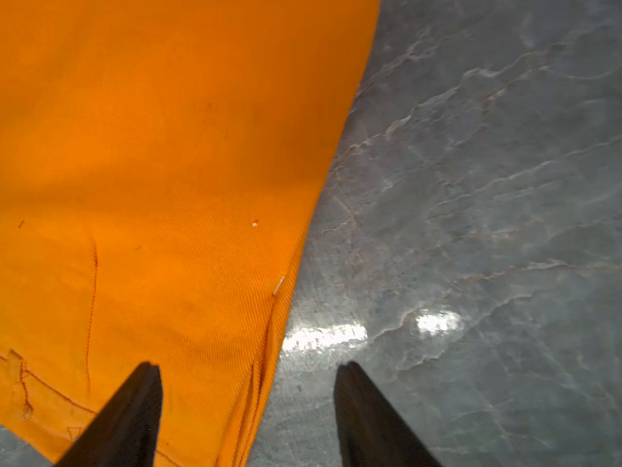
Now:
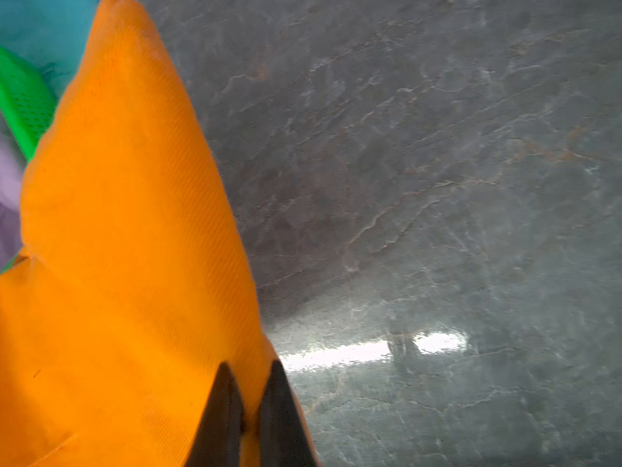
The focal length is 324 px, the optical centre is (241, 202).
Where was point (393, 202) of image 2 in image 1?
[459, 288]
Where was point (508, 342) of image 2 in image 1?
out of view
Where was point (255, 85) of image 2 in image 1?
hidden
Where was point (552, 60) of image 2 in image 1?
out of view
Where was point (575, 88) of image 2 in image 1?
out of view
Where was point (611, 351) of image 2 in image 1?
out of view
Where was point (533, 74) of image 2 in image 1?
out of view
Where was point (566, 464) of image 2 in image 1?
out of view
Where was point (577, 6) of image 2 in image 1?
out of view
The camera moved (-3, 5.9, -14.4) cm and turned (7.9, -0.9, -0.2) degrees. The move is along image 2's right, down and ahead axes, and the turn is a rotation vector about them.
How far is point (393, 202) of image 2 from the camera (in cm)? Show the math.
Same point in image 1: (459, 288)
Lens distortion: small
With the camera's turn undone = (459, 288) rotated by (-7.9, 0.9, 0.2) degrees = (477, 340)
Parallax in y = 340 - 202 = 138 px
Pixels from centre = 340 - 202 = 138 px
Depth = (focal length * move down - pixels from centre * move ahead) / parallax = (324 * 5.9 - 138 * (-14.4)) / 138 = (1911.6 - (-1987.2)) / 138 = 3898.8 / 138 = 28.3 cm
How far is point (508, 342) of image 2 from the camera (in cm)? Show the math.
Same point in image 1: out of view, so can't triangulate
Depth by eye: about 26.8 cm
